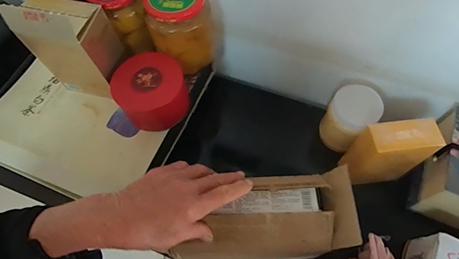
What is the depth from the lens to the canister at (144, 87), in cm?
47.6
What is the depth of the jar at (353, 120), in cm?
47.5
